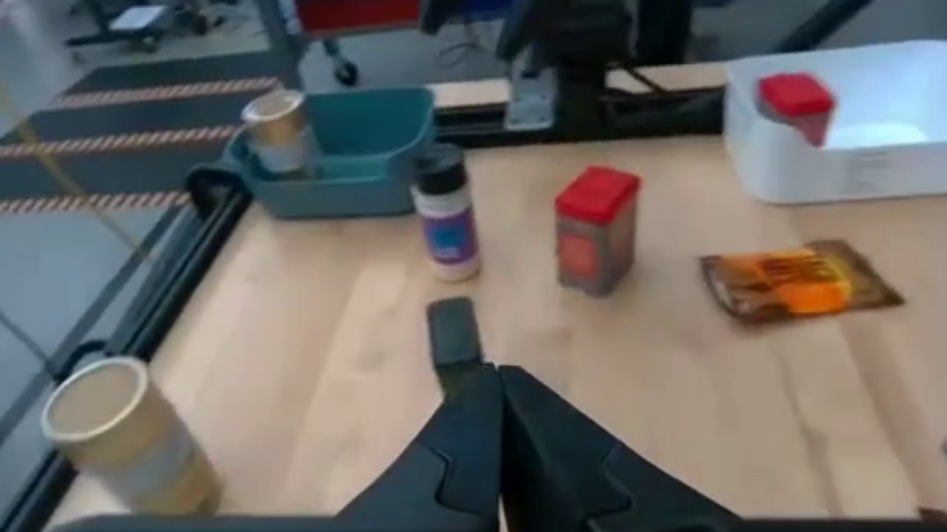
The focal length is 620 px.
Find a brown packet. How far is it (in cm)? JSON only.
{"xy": [805, 281], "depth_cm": 45.0}
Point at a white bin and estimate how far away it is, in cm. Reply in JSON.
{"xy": [919, 82], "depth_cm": 56.2}
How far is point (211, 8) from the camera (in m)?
3.98
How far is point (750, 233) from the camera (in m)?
0.52
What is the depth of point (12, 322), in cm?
196.5
